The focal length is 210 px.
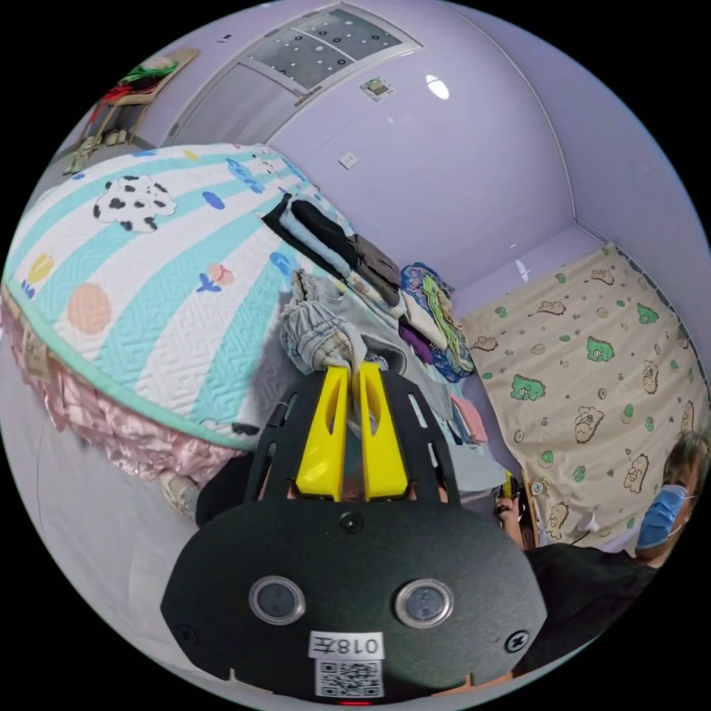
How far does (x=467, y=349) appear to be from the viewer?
185.0cm

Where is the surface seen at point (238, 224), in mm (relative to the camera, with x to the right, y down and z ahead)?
(-346, -398, 469)

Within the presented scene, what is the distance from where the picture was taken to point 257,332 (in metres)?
0.387

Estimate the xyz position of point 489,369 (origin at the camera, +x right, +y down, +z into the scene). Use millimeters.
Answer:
(1175, 73, 1638)

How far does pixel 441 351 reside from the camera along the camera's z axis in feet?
4.989

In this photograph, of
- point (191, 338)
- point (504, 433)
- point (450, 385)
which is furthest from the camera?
point (450, 385)

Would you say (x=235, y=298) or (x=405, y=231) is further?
(x=405, y=231)

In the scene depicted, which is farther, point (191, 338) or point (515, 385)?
point (515, 385)

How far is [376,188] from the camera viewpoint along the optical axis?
1.476 metres

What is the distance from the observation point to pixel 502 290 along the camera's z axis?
1.899 meters

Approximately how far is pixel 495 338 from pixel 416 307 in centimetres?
104.3

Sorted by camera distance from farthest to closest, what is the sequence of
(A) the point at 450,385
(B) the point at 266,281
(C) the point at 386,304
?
(A) the point at 450,385 > (C) the point at 386,304 > (B) the point at 266,281

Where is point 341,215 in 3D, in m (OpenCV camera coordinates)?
(-0.144, -1.289, 1.564)

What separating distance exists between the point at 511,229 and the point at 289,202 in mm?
2403

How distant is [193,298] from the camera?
0.283m

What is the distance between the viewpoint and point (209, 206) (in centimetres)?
38.6

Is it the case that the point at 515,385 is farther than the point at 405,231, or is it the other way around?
the point at 405,231

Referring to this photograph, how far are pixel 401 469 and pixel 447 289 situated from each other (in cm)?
252.4

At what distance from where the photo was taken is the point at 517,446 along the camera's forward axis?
4.136ft

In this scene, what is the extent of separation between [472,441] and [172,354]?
5.150 feet

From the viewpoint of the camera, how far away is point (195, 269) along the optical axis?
30.0cm

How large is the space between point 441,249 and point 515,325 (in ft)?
3.603

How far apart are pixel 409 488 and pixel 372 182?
2131 millimetres
